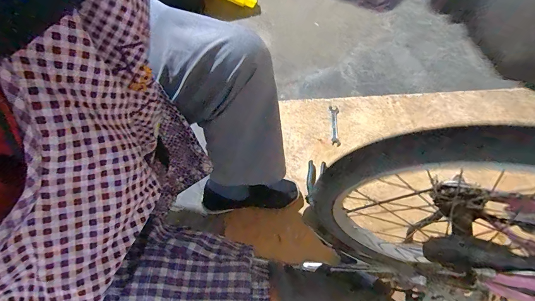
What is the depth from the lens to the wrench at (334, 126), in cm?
96.3
